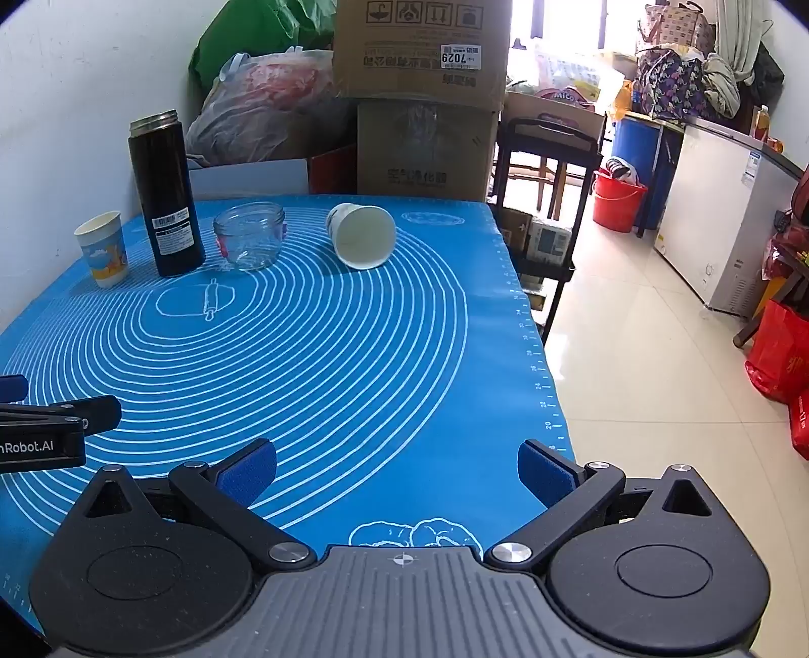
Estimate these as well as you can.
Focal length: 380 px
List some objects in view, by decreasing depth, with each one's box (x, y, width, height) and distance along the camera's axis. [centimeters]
- red bucket: [593, 170, 55, 63]; 179.9 cm
- blue barrel: [611, 114, 72, 115]; 169.4 cm
- cardboard box: [489, 203, 43, 49]; 72.1 cm
- cardboard box: [189, 144, 168, 56]; 64.5 cm
- cardboard box: [357, 100, 140, 101]; 60.0 cm
- black rolling cart: [494, 118, 108, 226]; 58.0 cm
- white plastic bag: [186, 50, 166, 116]; 57.0 cm
- cardboard box: [501, 91, 105, 58]; 56.4 cm
- cardboard box: [333, 0, 179, 111]; 41.0 cm
- paper cup: [326, 203, 70, 67]; 37.9 cm
- clear glass jar: [213, 201, 73, 69]; 36.6 cm
- paper cup: [74, 212, 54, 77]; 33.2 cm
- black bottle: [128, 110, 77, 167]; 29.2 cm

